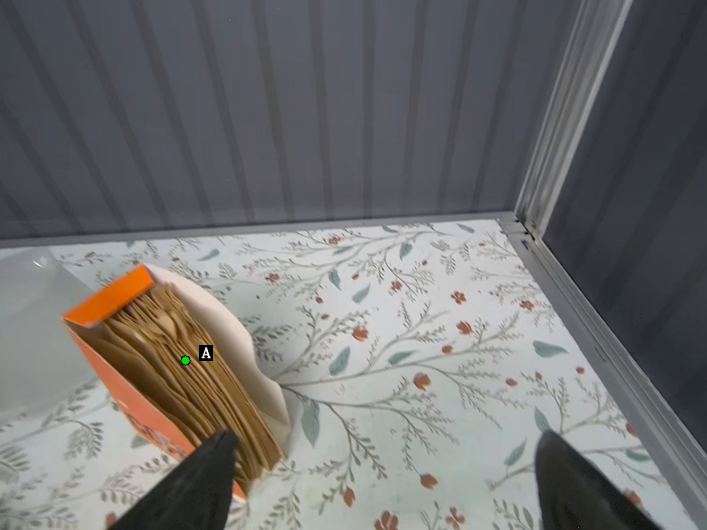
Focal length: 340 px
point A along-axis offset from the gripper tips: 9.9 centimetres
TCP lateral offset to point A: left 12.3 centimetres
